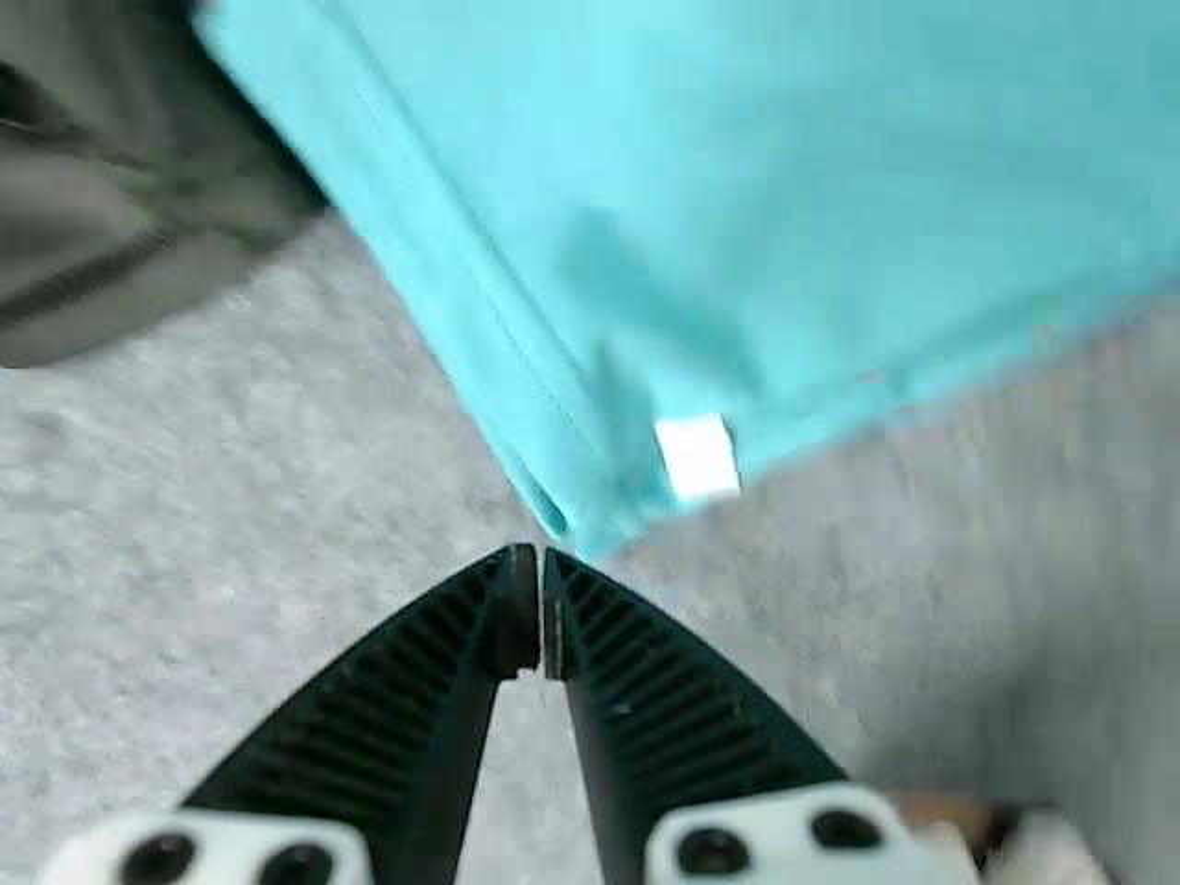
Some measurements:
Q1. Planning a pinch grasp on the white tag at pixel (697, 458): how wide is it? Answer in a sentence.
A1. The real-world width of the white tag at pixel (697, 458) is close to 15 millimetres.

Q2. Along the viewing direction, how far away is the white tag at pixel (697, 458)? Answer in a sentence.
A2. The white tag at pixel (697, 458) lies at roughly 187 millimetres from the camera.

